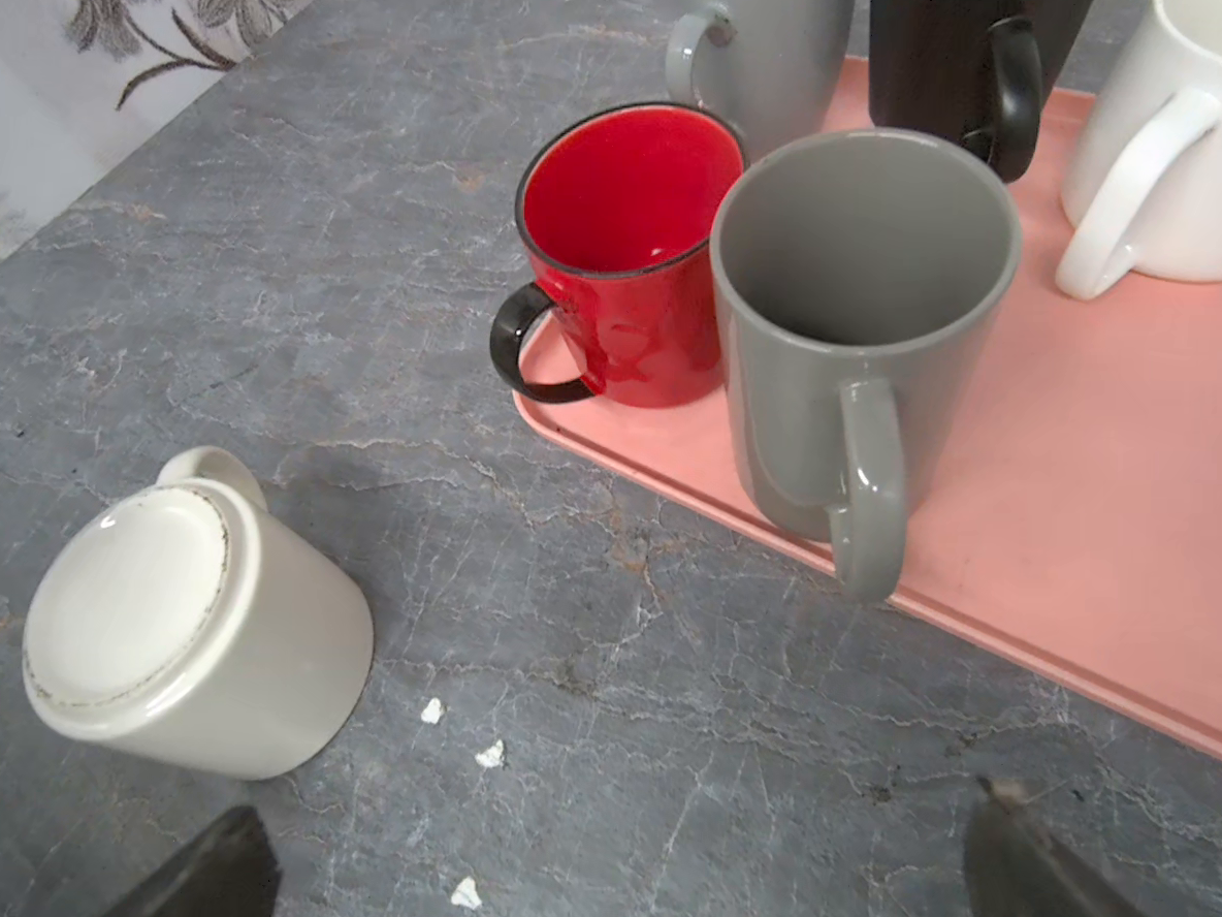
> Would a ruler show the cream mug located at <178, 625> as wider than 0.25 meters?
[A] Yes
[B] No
B
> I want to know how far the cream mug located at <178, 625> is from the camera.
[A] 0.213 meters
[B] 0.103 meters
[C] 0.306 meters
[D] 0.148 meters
A
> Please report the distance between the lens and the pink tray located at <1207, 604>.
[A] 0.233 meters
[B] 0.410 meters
A
